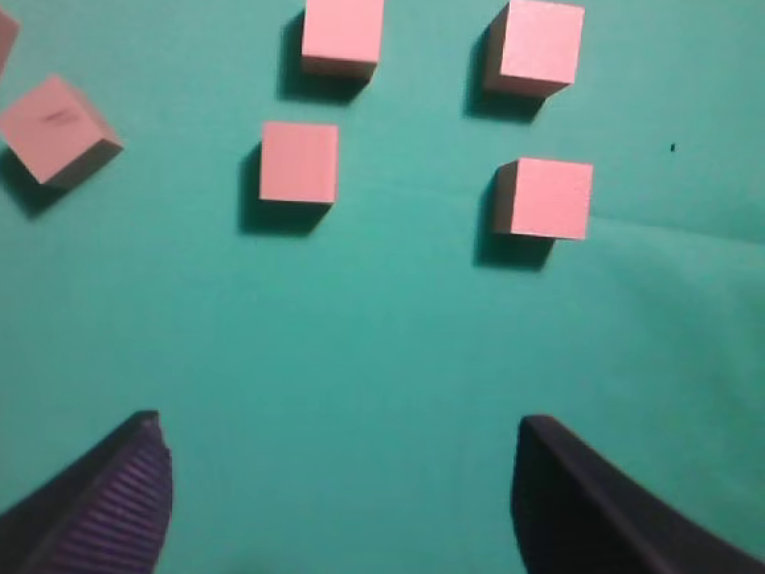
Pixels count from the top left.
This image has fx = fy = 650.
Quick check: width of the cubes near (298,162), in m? roughly 0.030 metres
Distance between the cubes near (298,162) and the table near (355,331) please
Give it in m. roughly 0.080 metres
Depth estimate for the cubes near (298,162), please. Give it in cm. roughly 25.2 centimetres
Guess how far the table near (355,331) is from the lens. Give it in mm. roughly 284 millimetres
